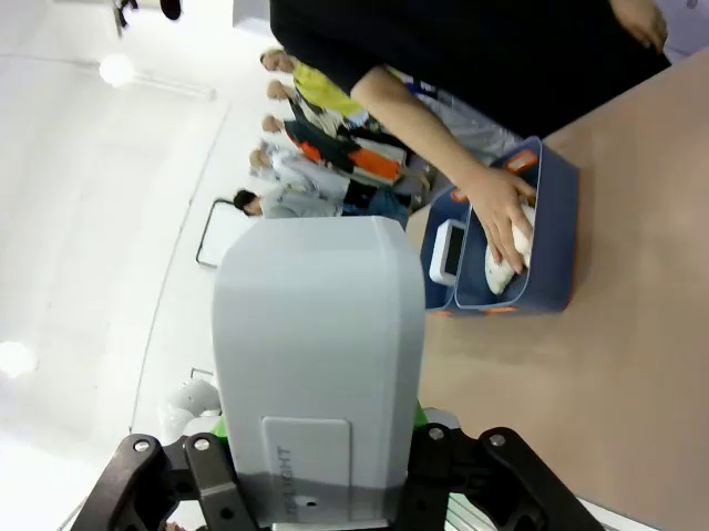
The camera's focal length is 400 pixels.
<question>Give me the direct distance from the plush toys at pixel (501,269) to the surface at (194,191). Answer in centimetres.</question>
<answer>511.9</answer>
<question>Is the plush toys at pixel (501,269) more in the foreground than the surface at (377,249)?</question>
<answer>no</answer>
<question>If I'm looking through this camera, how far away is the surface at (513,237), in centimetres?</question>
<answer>59.7</answer>
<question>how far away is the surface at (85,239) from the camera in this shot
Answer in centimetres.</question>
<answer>427.5</answer>
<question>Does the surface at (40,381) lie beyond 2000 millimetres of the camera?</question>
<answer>yes</answer>
